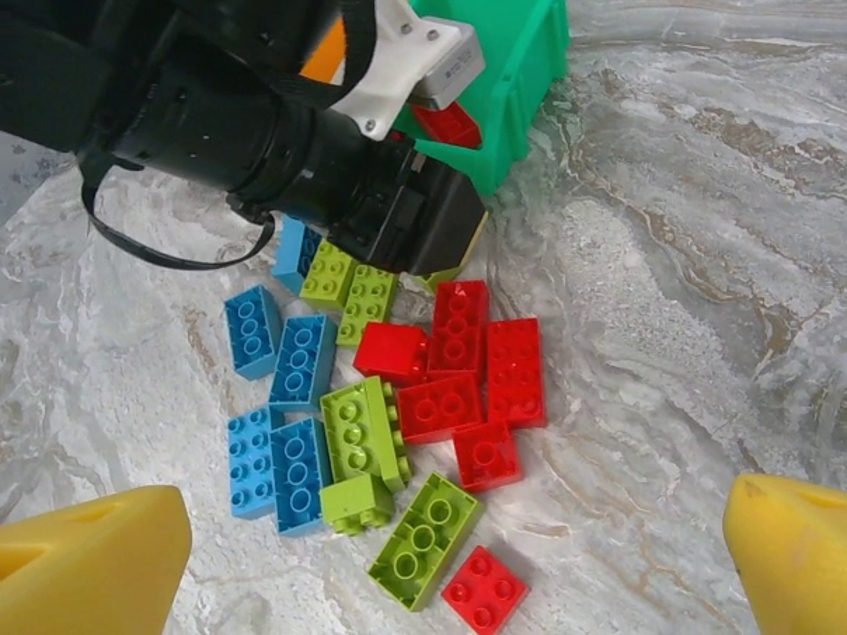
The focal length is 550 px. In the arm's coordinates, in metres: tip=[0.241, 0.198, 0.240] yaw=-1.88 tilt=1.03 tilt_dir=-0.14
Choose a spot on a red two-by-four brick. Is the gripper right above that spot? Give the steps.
Red two-by-four brick: at (515, 390)
Where the gripper would land: (578, 596)
Offset right in the picture ≈ -0.020 m
Offset up in the picture ≈ 0.106 m
Picture right, in the arm's axes = (cos(yaw), sin(yaw)) = (cos(-1.88), sin(-1.88)) = (-0.304, -0.953)
Picture up, in the arm's axes = (-sin(yaw), cos(yaw)) = (0.953, -0.304)
Move = offset right × picture right + offset up × picture up = -0.020 × (-0.304, -0.953) + 0.106 × (0.953, -0.304) = (0.107, -0.013) m
Target = tip + move = (0.241, 0.198) + (0.107, -0.013) = (0.348, 0.185) m
Distance to move = √(0.107² + (-0.013)²) = 0.108 m
Lined up (within 0.02 m)? 0.108 ≥ 0.02, so no
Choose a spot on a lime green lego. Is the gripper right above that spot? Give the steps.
Lime green lego: at (428, 537)
Where the gripper would land: (578, 596)
Offset right in the picture ≈ -0.076 m
Offset up in the picture ≈ 0.030 m
Picture right, in the arm's axes = (cos(yaw), sin(yaw)) = (cos(-1.88), sin(-1.88)) = (-0.304, -0.953)
Picture up, in the arm's axes = (-sin(yaw), cos(yaw)) = (0.953, -0.304)
Move = offset right × picture right + offset up × picture up = -0.076 × (-0.304, -0.953) + 0.030 × (0.953, -0.304) = (0.052, 0.063) m
Target = tip + move = (0.241, 0.198) + (0.052, 0.063) = (0.293, 0.261) m
Distance to move = √(0.052² + 0.063²) = 0.082 m
Lined up (within 0.02 m)? 0.082 ≥ 0.02, so no
